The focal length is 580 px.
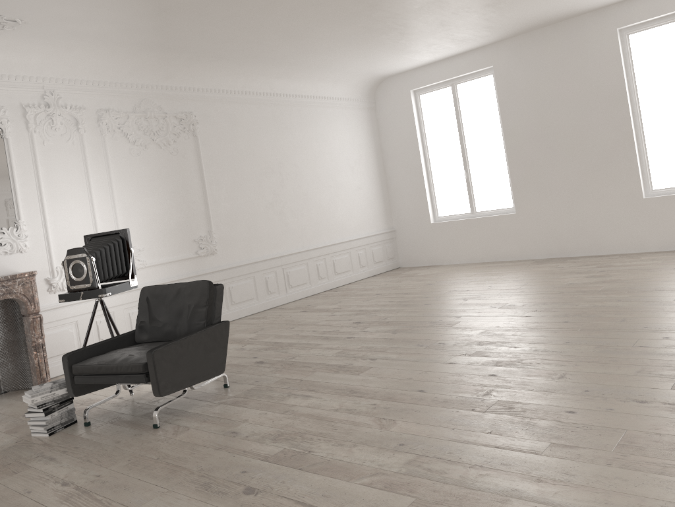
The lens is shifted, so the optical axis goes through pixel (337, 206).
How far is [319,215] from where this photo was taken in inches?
405

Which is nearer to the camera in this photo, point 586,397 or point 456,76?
point 586,397

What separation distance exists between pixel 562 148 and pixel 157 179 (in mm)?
6421

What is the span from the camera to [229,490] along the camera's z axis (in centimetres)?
311

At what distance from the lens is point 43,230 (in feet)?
22.0

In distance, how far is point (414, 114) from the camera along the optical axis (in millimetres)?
11400

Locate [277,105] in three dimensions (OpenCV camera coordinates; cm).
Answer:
(-102, -170, 983)

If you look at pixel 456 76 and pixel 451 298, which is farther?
pixel 456 76

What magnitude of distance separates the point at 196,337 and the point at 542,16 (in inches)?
285

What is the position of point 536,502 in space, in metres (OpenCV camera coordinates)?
(0.87, 1.29, 2.55)

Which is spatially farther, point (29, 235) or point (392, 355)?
point (29, 235)

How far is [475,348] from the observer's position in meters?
5.11

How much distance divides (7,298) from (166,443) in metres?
3.01

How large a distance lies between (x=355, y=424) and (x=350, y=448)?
357mm

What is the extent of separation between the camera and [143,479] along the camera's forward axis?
11.3 feet

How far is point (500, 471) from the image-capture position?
2.86 m

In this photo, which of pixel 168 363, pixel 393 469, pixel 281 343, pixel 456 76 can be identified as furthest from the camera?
pixel 456 76

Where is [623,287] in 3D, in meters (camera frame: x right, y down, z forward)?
(3.27, 0.92, 6.66)

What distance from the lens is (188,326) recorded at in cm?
496

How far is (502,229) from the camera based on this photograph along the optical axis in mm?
10426

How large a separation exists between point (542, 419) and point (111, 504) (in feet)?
8.10

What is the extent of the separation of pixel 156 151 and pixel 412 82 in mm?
5430

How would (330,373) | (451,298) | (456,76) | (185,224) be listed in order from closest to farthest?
(330,373) → (451,298) → (185,224) → (456,76)
